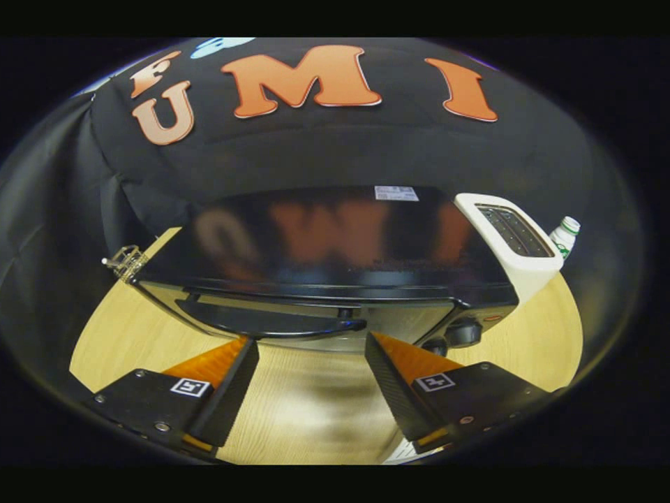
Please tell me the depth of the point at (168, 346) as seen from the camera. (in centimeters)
33.8
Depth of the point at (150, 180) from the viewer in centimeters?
63.5
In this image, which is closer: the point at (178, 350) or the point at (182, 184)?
point at (178, 350)
